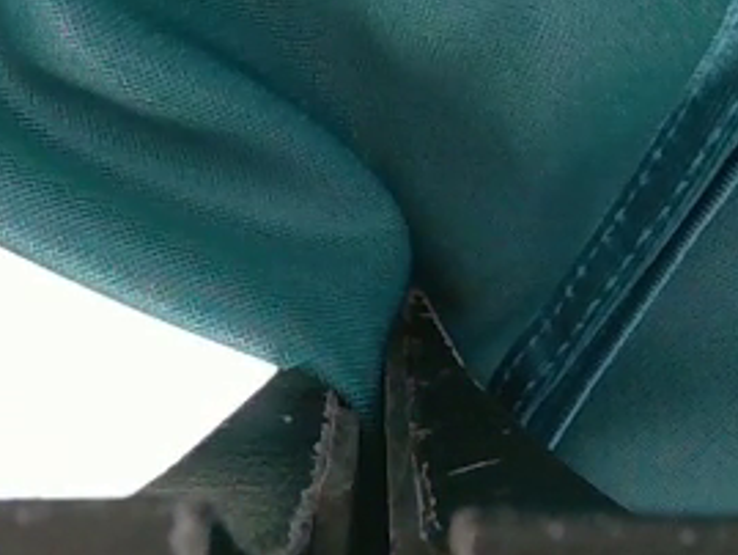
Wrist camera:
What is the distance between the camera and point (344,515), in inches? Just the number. 3.0
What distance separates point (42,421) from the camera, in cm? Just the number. 25.0
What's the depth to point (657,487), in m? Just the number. 0.136
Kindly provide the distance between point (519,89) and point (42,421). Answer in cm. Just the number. 16.7
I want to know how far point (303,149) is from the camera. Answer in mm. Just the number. 126
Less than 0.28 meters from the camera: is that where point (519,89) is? Yes
